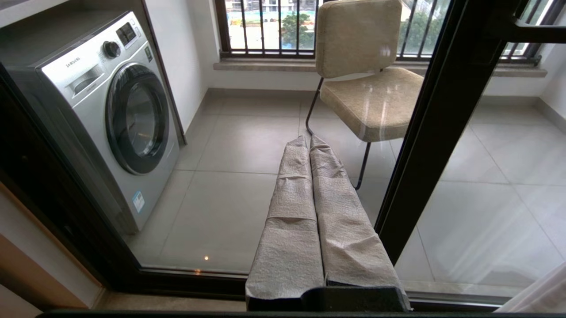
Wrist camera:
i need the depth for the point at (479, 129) It's 1820 mm away.
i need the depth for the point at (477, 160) It's 1623 mm away.
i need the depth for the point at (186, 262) It's 1233 mm away.
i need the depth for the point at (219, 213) It's 1412 mm away.
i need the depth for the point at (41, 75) It's 795 mm away.
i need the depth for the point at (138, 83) It's 1174 mm away.
